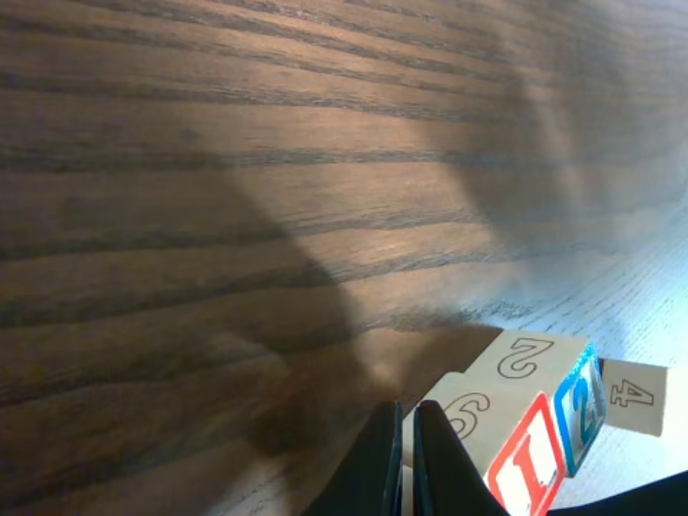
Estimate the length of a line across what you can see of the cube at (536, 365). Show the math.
Actual span: about 4.0 cm
Edges: (503, 332), (598, 427)
Span in pixels = sqrt((598 - 503)^2 + (427 - 332)^2) = 134 px
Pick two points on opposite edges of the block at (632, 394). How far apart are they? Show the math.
Actual span: about 3.0 cm
Edges: (627, 429), (637, 362)
Span in pixels = sqrt((637 - 627)^2 + (429 - 362)^2) = 68 px
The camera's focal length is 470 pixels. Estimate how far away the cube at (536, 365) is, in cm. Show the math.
Distance from the camera = focal length * actual span / span in pixels = 470 * 4.0 / 134 = 14.0 cm
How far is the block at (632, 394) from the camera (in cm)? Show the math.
Distance from the camera = focal length * actual span / span in pixels = 470 * 3.0 / 68 = 20.7 cm
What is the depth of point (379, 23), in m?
0.118
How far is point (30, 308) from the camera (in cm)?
6.7
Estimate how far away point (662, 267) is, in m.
0.294
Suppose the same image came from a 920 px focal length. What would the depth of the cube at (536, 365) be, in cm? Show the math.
Distance from the camera = focal length * actual span / span in pixels = 920 * 4.0 / 134 = 27.5 cm
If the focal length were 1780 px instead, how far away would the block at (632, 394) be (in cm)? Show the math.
Distance from the camera = focal length * actual span / span in pixels = 1780 * 3.0 / 68 = 78.5 cm
